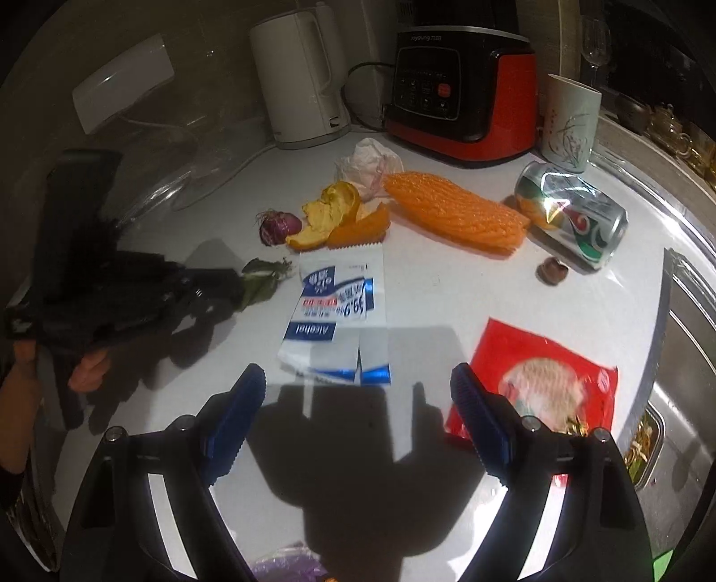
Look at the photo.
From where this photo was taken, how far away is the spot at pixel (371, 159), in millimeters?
Roughly 244mm
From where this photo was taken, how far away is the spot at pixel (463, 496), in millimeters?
Roughly 114mm
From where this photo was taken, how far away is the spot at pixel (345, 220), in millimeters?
Roughly 229mm
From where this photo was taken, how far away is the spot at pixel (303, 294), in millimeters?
Roughly 202mm
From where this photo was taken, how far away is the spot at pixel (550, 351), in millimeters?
Roughly 148mm
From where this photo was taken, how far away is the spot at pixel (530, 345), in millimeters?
Roughly 156mm
